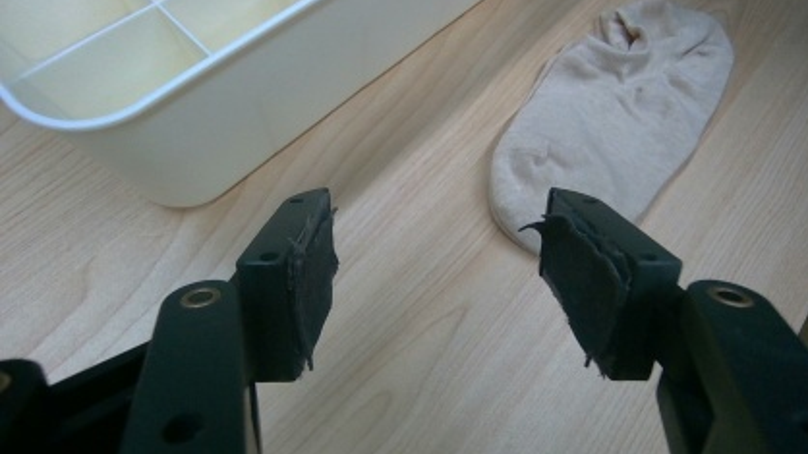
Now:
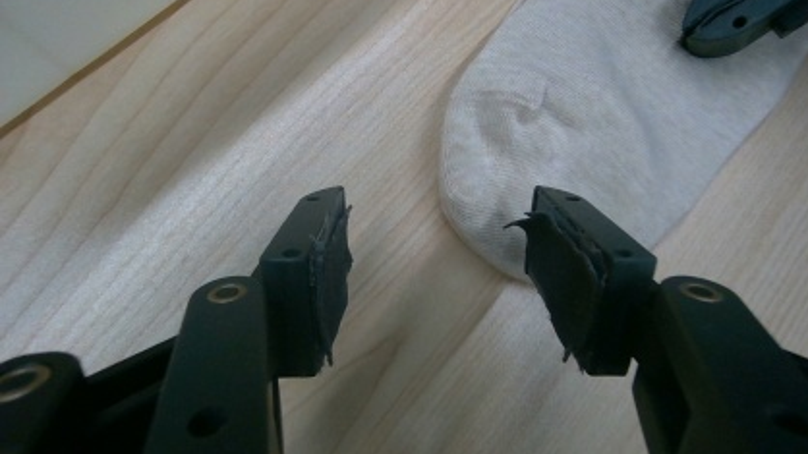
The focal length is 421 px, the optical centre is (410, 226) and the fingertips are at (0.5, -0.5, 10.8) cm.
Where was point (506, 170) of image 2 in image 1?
[530, 192]
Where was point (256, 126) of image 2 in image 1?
[374, 183]
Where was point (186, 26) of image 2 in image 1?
[333, 125]
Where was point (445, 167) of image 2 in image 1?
[495, 191]
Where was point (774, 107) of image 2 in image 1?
[692, 151]
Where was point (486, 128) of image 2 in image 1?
[516, 169]
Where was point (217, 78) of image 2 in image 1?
[352, 155]
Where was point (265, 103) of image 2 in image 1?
[380, 170]
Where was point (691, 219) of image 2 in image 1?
[645, 219]
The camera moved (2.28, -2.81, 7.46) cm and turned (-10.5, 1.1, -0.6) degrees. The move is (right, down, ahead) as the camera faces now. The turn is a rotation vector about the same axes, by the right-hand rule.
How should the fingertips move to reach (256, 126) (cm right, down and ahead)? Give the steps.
Match in image 1: (374, 183)
Lens distortion: small
Without the rotation = (374, 183) rotated by (10.5, -1.1, 0.6) degrees = (365, 102)
Shift in x = 365 - 256 = 109 px
Pixels from centre = 365 - 410 = -45 px
Depth = (focal length · move right - pixels from centre · move ahead) / shift = (421 · 2.28 - (-45) · 7.46) / 109 = (959.88 - (-335.7)) / 109 = 1295.58 / 109 = 11.9 cm
Right of the camera = (x - centre x) · depth / focal length = (256 - 410) · 11.9 / 421 = -4.4 cm
Down from the camera = (y - centre y) · depth / focal length = (126 - 226) · 11.9 / 421 = -2.8 cm
Offset = (right, down, depth) - fingertips = (-4.4, -2.8, 11.9) - (0.5, -0.5, 10.8) = (-4.9, -2.3, 1.1) cm
Is that point where the fingertips would close? no
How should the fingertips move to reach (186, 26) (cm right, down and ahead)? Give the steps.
Match in image 1: (333, 125)
Lens distortion: small
Without the rotation = (333, 125) rotated by (10.5, -1.1, 0.6) degrees = (321, 37)
Shift in x = 321 - 186 = 135 px
Pixels from centre = 321 - 410 = -89 px
Depth = (focal length · move right - pixels from centre · move ahead) / shift = (421 · 2.28 - (-89) · 7.46) / 135 = (959.88 - (-663.94)) / 135 = 1623.82 / 135 = 12.0 cm
Right of the camera = (x - centre x) · depth / focal length = (186 - 410) · 12.0 / 421 = -6.4 cm
Down from the camera = (y - centre y) · depth / focal length = (26 - 226) · 12.0 / 421 = -5.7 cm
Offset = (right, down, depth) - fingertips = (-6.4, -5.7, 12.0) - (0.5, -0.5, 10.8) = (-6.9, -5.2, 1.2) cm
Is that point where the fingertips would close? no
